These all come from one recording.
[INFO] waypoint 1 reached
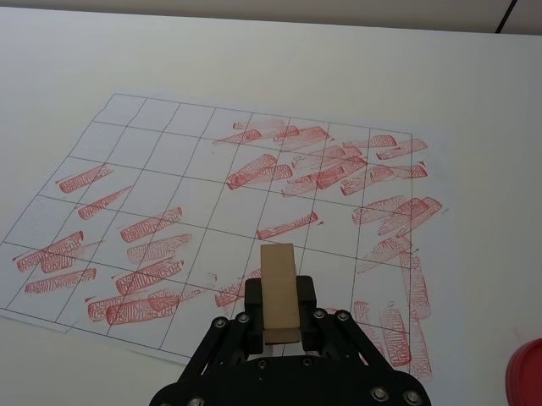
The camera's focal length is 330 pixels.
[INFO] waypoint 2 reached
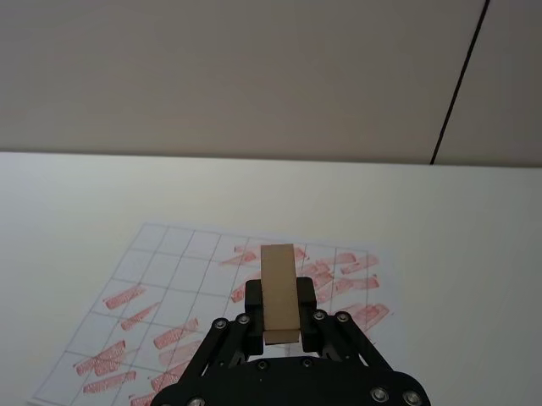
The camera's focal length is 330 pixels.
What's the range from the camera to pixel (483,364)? 270mm.
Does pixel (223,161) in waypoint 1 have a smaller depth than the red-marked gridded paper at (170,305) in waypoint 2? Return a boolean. True
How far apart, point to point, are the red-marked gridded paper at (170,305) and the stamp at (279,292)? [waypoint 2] 206mm.
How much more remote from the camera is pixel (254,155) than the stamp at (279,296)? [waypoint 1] 100mm.
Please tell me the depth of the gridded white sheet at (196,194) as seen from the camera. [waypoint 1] 238mm.
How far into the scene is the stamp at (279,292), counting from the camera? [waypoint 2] 154mm.
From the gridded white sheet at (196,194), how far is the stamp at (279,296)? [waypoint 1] 112mm.
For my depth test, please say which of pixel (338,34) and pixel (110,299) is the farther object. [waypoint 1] Pixel (338,34).
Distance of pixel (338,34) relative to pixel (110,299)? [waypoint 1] 318mm.
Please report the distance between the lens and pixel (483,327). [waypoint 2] 291mm.
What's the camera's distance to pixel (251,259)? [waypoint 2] 354mm.
